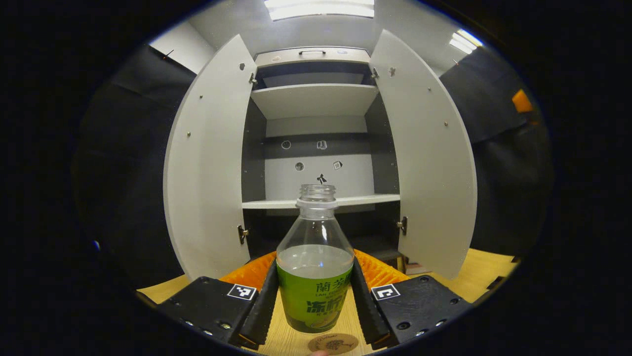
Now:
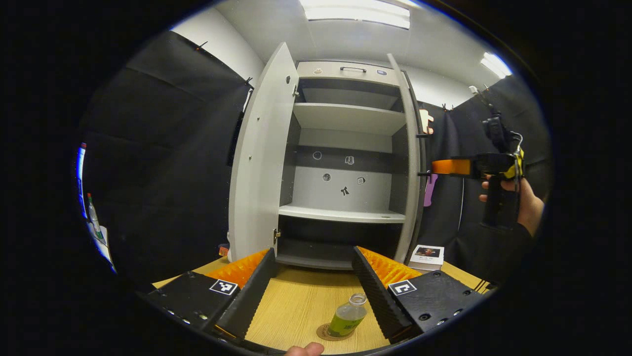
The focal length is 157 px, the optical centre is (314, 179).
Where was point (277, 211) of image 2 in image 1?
[240, 205]
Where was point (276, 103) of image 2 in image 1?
[227, 87]
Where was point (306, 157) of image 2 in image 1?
[275, 149]
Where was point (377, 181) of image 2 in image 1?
[356, 164]
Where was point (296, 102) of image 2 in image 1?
[254, 89]
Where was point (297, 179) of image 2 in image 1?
[268, 172]
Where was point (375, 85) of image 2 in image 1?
[338, 63]
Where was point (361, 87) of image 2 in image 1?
[323, 68]
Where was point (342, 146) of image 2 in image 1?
[312, 132]
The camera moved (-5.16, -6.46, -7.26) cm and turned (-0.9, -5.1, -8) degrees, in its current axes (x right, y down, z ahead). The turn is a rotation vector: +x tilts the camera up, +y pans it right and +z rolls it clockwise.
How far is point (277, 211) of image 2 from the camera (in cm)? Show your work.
Match in image 1: (240, 205)
Lens distortion: too large to triangulate
Depth ~ 47.1 cm
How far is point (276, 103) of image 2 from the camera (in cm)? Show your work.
Match in image 1: (227, 87)
Lens distortion: too large to triangulate
Depth ~ 36.4 cm
